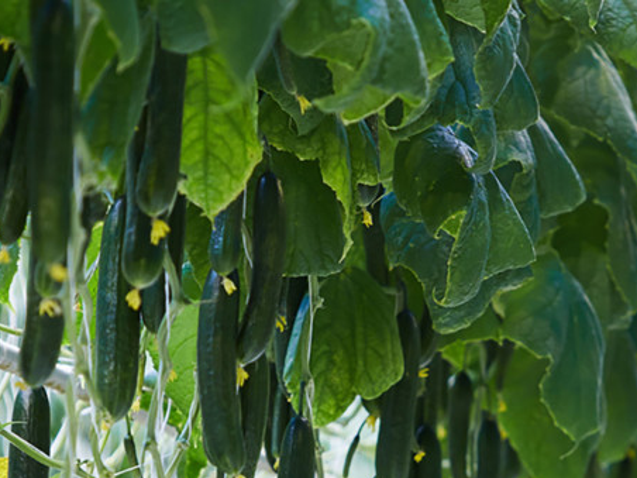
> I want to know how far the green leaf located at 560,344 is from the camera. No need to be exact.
around 1.6 m
